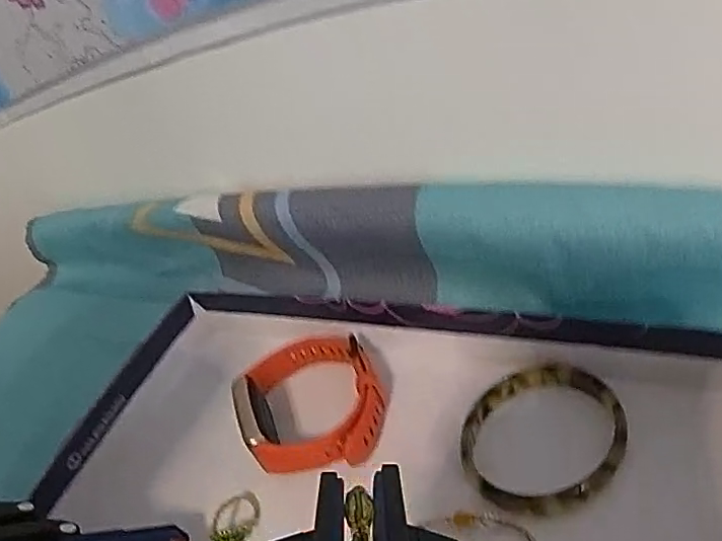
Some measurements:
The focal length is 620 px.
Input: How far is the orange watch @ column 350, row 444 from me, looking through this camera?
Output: 23.8 centimetres
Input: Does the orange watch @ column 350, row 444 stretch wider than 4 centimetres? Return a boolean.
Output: True
